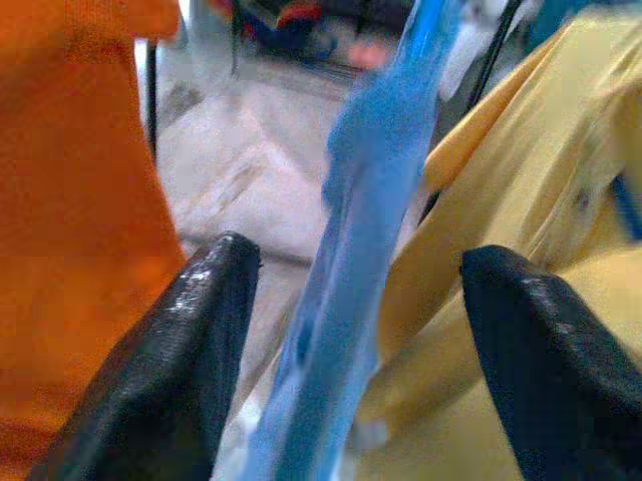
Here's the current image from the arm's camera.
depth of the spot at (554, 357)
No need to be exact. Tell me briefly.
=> Roughly 6 cm.
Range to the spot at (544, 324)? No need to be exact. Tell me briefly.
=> Roughly 7 cm.
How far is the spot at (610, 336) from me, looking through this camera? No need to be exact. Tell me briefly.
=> Around 6 cm.
